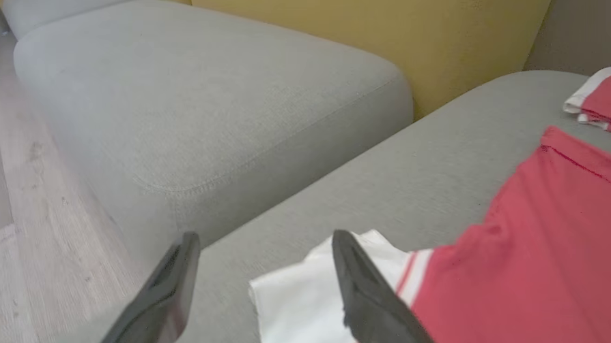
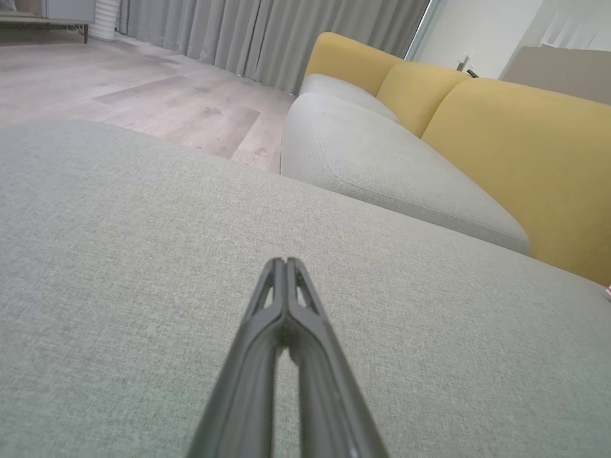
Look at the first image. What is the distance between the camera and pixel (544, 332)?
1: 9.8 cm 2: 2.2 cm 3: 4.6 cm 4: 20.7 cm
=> 4: 20.7 cm
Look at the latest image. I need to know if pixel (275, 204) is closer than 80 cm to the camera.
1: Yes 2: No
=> 1: Yes
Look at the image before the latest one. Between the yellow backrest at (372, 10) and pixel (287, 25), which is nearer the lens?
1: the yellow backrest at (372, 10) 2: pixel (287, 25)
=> 1: the yellow backrest at (372, 10)
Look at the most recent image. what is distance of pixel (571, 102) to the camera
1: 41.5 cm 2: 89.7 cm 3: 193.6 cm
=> 2: 89.7 cm
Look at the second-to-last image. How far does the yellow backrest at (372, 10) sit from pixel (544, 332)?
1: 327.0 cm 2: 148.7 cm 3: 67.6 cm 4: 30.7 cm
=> 3: 67.6 cm
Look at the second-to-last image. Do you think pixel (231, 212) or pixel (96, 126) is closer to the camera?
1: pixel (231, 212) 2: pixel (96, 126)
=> 1: pixel (231, 212)
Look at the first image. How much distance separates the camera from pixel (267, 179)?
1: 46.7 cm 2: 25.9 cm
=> 1: 46.7 cm
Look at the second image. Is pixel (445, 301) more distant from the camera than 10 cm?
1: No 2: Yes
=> 2: Yes
